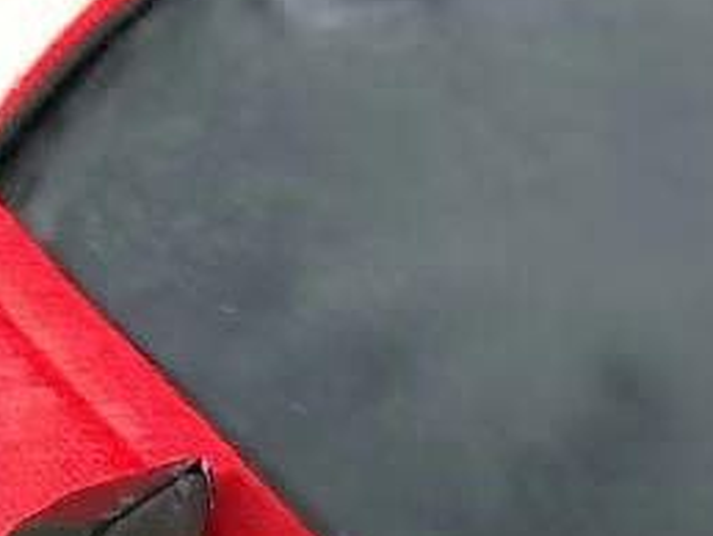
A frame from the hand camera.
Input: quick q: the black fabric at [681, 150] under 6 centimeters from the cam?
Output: No.
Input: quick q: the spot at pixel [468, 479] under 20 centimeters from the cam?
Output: Yes.
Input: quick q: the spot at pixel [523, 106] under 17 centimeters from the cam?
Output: Yes.
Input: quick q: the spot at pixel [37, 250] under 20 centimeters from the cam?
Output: Yes.
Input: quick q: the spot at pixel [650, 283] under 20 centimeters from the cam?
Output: Yes.
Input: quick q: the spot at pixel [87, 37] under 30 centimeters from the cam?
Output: Yes.
